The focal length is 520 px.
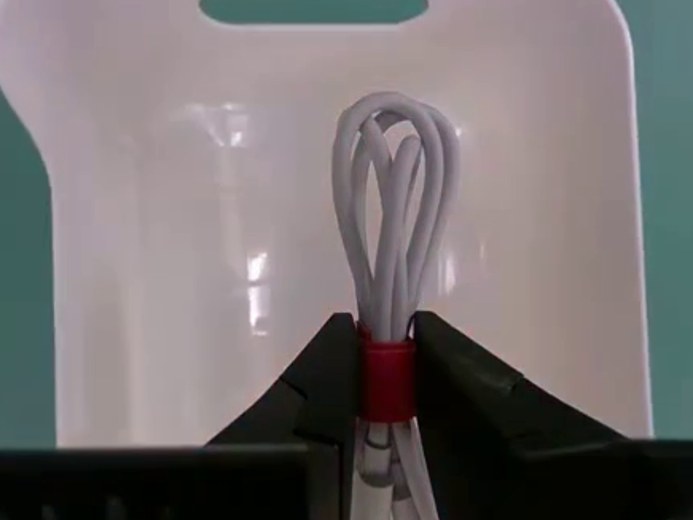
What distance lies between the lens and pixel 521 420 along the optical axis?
63 mm

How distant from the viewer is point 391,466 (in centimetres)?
9.8

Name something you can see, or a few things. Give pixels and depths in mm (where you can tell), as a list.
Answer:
- white tray (125,289): 174 mm
- white-grey cable (392,224)

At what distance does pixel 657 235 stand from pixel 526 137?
6.6 cm

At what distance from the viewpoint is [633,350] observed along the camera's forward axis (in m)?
0.193

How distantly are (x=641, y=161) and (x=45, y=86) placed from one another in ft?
0.661

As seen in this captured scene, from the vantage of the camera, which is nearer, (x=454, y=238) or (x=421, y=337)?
(x=421, y=337)

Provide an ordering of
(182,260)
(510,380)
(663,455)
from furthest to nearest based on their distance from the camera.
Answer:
(182,260) → (510,380) → (663,455)

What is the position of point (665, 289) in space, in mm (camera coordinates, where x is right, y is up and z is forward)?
(124, -11, 200)

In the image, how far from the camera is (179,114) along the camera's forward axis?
6.92 inches

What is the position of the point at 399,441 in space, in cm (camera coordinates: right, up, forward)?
(1.0, -3.3, 9.6)

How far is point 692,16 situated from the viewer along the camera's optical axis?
0.199m

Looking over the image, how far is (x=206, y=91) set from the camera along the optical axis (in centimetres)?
17.7

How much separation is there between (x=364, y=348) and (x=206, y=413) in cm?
11.2

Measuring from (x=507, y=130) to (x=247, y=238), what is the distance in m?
0.103

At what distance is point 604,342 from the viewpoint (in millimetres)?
192

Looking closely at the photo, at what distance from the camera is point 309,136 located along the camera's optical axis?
0.602 feet

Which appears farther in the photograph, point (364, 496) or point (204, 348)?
point (204, 348)
